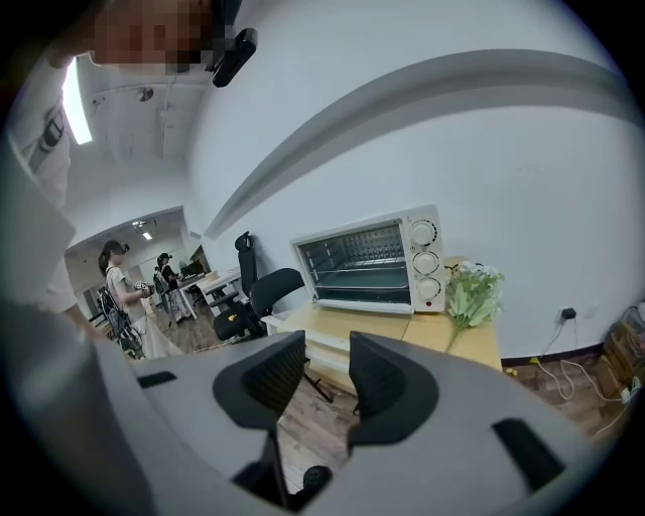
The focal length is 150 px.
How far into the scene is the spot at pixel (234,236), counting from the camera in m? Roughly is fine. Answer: 1.8 m
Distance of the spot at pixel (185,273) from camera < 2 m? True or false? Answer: false
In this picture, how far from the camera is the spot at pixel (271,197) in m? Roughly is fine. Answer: 1.1 m
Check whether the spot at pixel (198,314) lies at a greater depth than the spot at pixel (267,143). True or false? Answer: true
